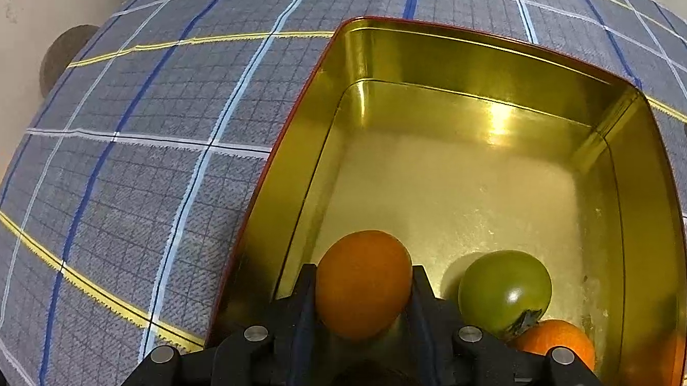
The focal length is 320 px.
Input: Is it wrong to say the round orange fruit seen at (364, 283) isn't to the left of the green tomato seen at (505, 294)?
Output: Yes.
Input: Which way should a wrist camera swing, left or right, to re-center its view from the round orange fruit seen at (364, 283) to the green tomato seen at (505, 294)?
Output: Right.
